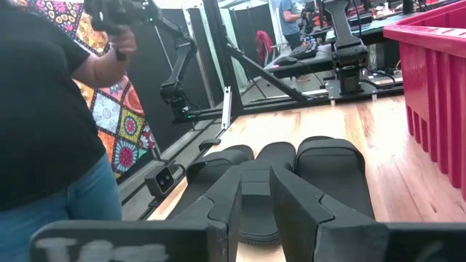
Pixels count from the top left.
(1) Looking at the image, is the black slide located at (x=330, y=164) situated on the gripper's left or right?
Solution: My answer: right.
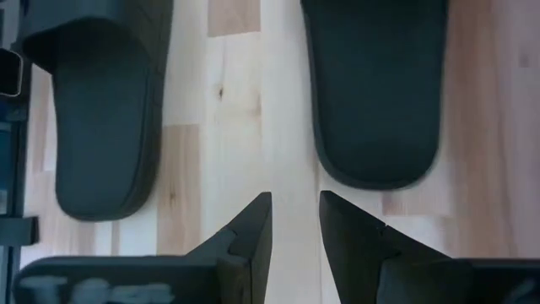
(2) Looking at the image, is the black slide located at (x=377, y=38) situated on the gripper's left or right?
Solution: My answer: right.
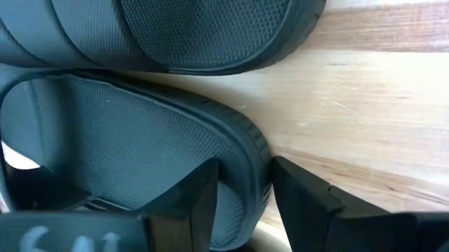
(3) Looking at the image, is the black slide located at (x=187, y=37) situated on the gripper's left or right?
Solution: My answer: left.
